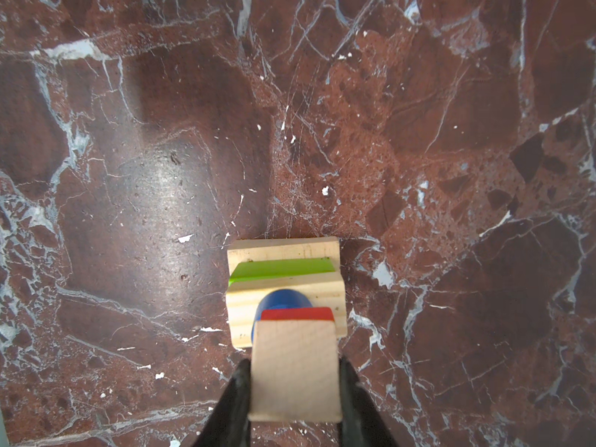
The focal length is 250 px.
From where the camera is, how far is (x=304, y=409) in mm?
79

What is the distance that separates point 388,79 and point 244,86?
10.1 centimetres

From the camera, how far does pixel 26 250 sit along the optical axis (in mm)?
193

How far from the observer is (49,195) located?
18.6 cm

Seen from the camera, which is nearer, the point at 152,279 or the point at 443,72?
the point at 443,72

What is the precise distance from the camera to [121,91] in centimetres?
17.5

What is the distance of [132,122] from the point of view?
0.587 ft

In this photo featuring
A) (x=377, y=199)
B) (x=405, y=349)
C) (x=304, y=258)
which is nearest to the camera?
(x=304, y=258)

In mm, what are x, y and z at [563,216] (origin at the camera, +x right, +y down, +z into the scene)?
(201, -5, 197)

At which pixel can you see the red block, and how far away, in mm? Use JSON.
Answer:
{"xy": [296, 314], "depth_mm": 98}

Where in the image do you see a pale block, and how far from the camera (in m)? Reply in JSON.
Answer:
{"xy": [296, 368], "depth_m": 0.085}

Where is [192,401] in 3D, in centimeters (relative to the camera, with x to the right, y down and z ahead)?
(-9.4, 14.7, 21.8)

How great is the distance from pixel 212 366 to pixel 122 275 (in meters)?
0.103

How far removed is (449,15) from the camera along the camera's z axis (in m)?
0.172

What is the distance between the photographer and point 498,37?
0.175 metres

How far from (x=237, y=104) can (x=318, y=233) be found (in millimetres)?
107

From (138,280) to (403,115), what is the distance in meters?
0.234

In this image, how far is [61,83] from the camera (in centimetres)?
17.3

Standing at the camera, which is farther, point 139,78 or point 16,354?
point 16,354
